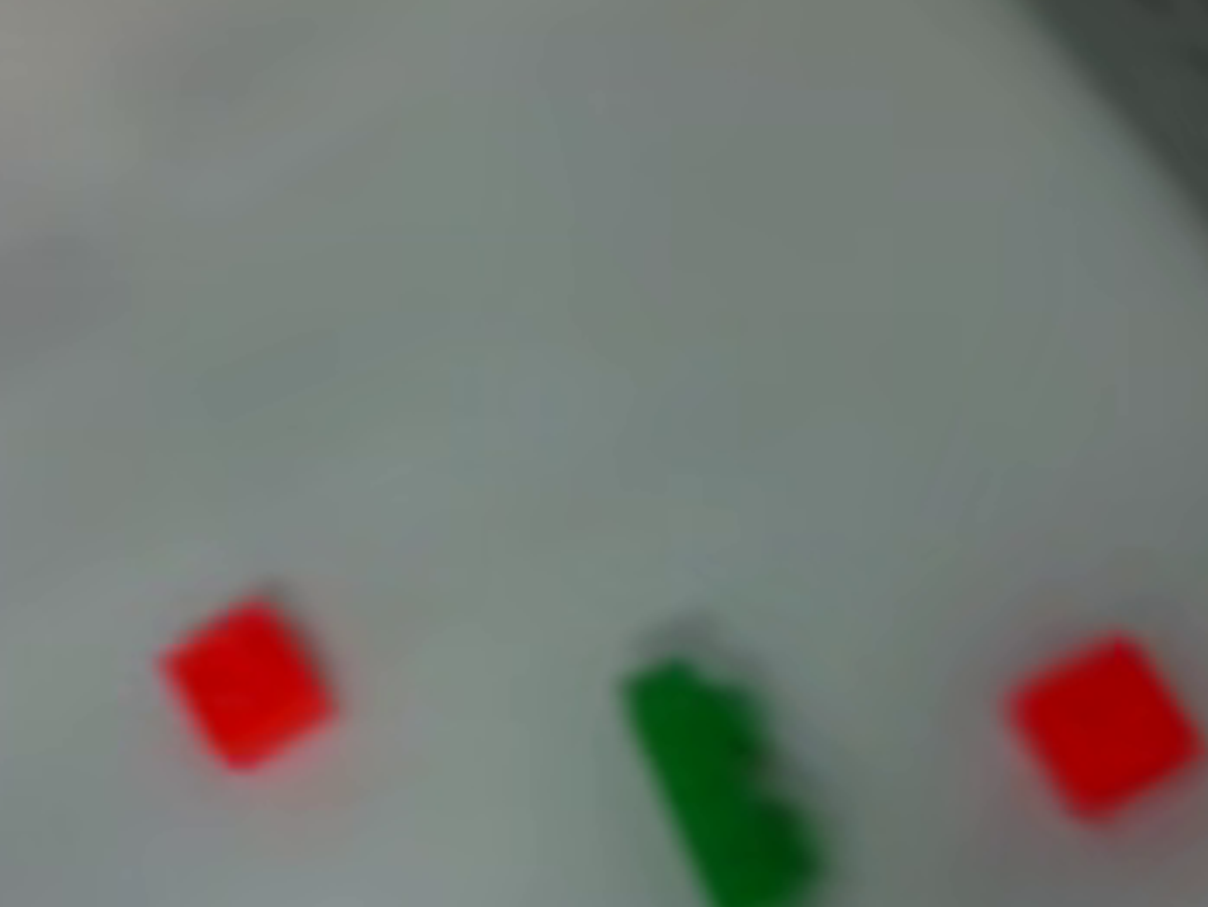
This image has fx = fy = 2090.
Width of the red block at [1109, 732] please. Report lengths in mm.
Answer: approximately 16 mm
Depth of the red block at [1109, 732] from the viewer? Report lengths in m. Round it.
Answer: approximately 0.24 m
